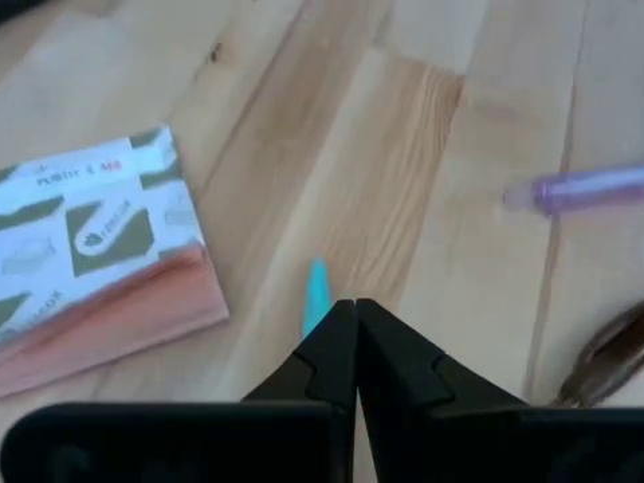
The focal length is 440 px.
**Distance of the spot at (609, 128) from the lens? No need to be exact. Write numbers in words.**
one hundred seventy-four millimetres

**The white patterned packet at (75, 295) is less than 90 millimetres from camera, true?**
nope

**Tell me how far it is between the spot at (14, 140) and the white patterned packet at (75, 295). No need to be exact. Write numbers in words.**
seventy-eight millimetres

**depth from camera for the spot at (63, 177)
No need to be exact. Write numbers in words.**
one hundred forty-seven millimetres

**Length of the straight line joining the spot at (637, 97) and the spot at (215, 89)? No need to be exact. Write numbers in words.**
one hundred seventy-five millimetres

**What depth does the camera see the spot at (499, 200) at? No need to be exact. Write numbers in words.**
one hundred fifty-eight millimetres

